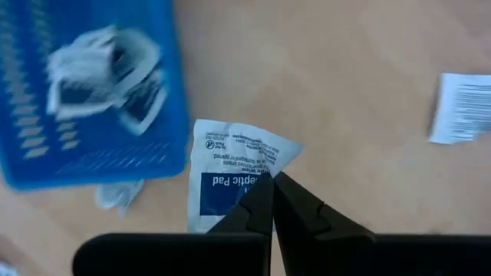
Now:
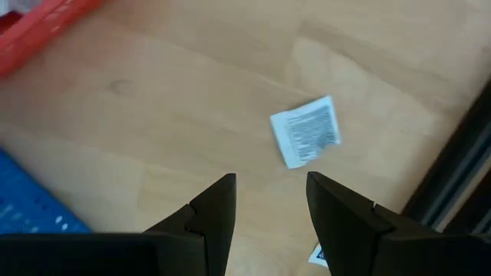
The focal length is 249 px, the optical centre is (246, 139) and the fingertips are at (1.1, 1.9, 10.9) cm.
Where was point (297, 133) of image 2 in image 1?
[463, 103]
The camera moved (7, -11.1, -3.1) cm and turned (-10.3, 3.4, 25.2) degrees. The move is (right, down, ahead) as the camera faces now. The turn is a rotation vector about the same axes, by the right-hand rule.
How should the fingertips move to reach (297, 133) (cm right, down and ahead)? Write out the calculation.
Same point in image 1: (463, 103)
Lens distortion: small
With the camera's turn undone = (463, 103) rotated by (10.3, -3.4, -25.2) degrees = (408, -31)
Shift in y = -31 - 133 = -164 px
Pixels from centre = -31 - 139 = -170 px
Depth = (focal length * move down - pixels from centre * move ahead) / shift = (249 * (-11.1) - (-170) * (-3.1)) / (-164) = (-2763.9 - 527) / (-164) = -3290.9 / (-164) = 20.1 cm
Right of the camera = (x - centre x) * depth / focal length = (297 - 246) * 20.1 / 249 = 4.1 cm
Down from the camera = (y - centre y) * depth / focal length = (133 - 139) * 20.1 / 249 = -0.5 cm
From the fingertips = (right, down, depth) - fingertips = (4.1, -0.5, 20.1) - (1.1, 1.9, 10.9) = (3.0, -2.4, 9.2) cm
Between the fingers? no
